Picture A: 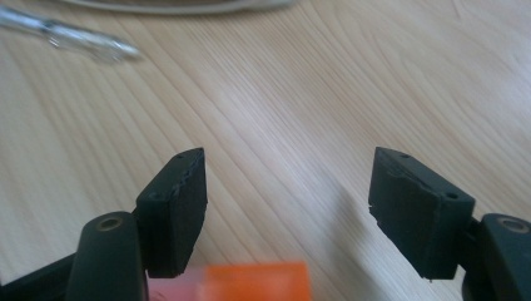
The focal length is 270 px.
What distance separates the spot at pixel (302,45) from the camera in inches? 6.4
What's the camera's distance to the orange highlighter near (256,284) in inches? 3.6
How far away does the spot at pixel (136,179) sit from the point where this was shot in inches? 5.2
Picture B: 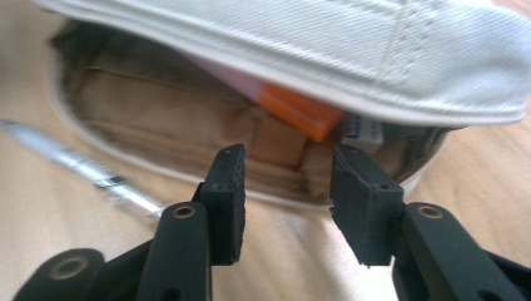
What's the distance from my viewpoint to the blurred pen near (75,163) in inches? 5.8
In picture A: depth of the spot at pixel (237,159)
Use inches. 5.3
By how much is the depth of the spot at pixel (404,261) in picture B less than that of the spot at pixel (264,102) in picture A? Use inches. 3.1
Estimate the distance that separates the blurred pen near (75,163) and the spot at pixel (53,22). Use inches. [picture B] 5.4
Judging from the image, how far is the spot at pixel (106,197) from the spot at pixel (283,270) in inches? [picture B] 3.9
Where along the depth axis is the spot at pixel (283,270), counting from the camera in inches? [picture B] 4.9
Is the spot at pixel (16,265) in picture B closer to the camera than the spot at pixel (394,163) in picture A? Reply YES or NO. NO
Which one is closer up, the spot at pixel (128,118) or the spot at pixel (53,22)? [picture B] spot at pixel (128,118)
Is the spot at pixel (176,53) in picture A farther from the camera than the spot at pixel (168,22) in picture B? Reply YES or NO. YES
